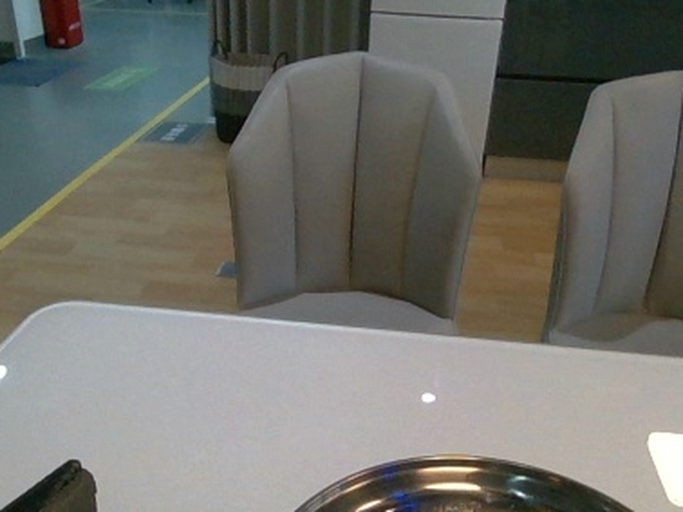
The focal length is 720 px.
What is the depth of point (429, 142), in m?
1.36
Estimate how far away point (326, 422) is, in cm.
69.0
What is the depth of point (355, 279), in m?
1.54
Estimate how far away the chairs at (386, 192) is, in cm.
134.5
